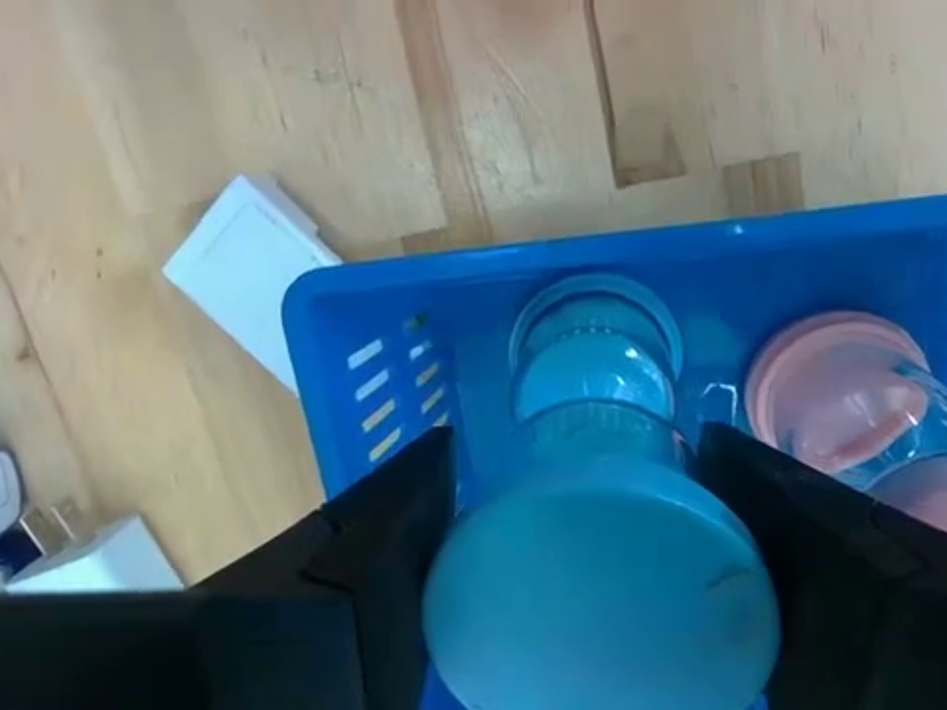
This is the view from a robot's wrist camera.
- which direction does the white charger plug at pixel (97, 557) need to go to line up with the gripper, right or left as seen in the picture?
- Right
- The gripper stays where it is. In which sideways direction in the picture should the flat white rectangular block at pixel (255, 275) be moved to line up with it?
- Right
- In image coordinates, must the white charger plug at pixel (97, 557) move up or down to reach the flat white rectangular block at pixel (255, 275)?
- Up
- Is the gripper's fingertip position past the flat white rectangular block at pixel (255, 275) after moving 9 cm forward? Answer yes or no.
- Yes
